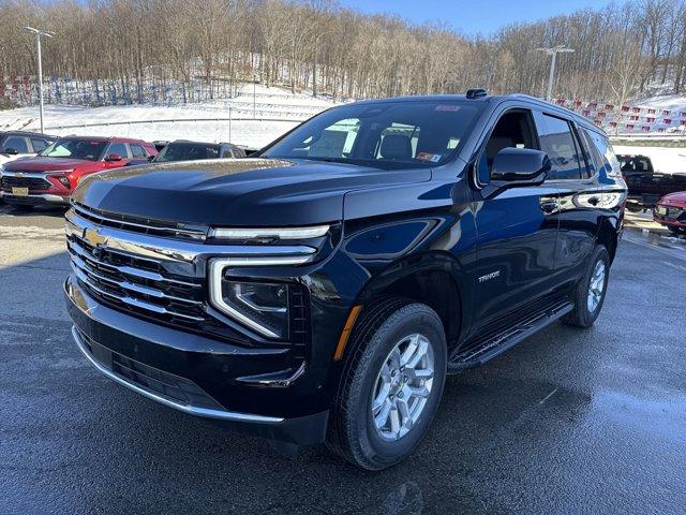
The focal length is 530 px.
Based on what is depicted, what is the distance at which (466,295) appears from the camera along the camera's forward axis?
3.02m

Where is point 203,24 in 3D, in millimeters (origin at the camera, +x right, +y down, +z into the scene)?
(-20818, -34697, 78250)

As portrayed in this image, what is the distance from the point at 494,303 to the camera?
3.35 m

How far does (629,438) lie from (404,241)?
2.04 meters

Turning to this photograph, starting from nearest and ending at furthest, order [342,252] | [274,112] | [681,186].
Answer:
[342,252], [681,186], [274,112]

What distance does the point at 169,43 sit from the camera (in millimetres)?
76125

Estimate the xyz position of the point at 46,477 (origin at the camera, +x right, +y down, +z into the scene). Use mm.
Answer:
(-1454, 1081, 2580)

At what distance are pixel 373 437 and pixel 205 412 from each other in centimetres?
83

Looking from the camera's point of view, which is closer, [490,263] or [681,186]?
[490,263]

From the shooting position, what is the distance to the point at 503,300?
3.46m

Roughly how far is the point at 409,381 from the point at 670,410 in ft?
7.02

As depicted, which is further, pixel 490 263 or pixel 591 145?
pixel 591 145

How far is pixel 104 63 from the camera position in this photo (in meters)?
79.8

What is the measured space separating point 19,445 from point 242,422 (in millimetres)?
1479

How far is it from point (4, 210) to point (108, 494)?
35.6 feet

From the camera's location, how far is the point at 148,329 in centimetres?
231

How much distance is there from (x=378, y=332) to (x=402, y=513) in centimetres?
84

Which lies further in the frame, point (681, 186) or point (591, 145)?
point (681, 186)

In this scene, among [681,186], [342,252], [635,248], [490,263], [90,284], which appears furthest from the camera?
[681,186]

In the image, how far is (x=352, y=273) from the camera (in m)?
2.23

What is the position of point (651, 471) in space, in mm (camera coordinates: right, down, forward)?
(1697, 1177, 2895)

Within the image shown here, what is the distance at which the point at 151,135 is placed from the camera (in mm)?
43000

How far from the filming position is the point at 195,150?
1345 centimetres
